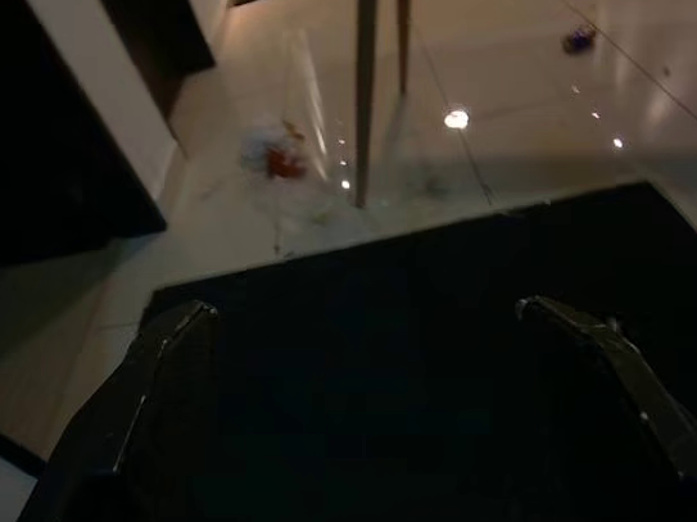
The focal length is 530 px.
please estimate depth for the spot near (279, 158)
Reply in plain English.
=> The distance from the camera to the spot near (279, 158) is 142.7 centimeters.
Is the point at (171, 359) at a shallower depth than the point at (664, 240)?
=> Yes.
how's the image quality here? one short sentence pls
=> It's dim and a bit blurry, with the dark areas nearly black.
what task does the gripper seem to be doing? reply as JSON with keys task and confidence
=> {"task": "possibly picking up litter from the floor; gripper is open and not visibly holding anything", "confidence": "low"}
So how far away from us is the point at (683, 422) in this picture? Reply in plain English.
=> Measured from the camera, the point at (683, 422) is 7.3 centimeters away.
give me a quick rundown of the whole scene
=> Looking down at a glossy, light tiled floor with a large dark mat or similar flat area in the foreground and two dark gripper fingers at the bottom. Beyond it there are thin furniture legs, a crumpled-looking white and red item to the left of them, and a small dark bluish item at the upper right. Dark furniture or a doorway sits along the left side, and bright light reflections show on the tiles.
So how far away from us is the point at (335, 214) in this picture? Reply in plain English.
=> The estimated depth of the point at (335, 214) from the camera is 128.3 centimeters.
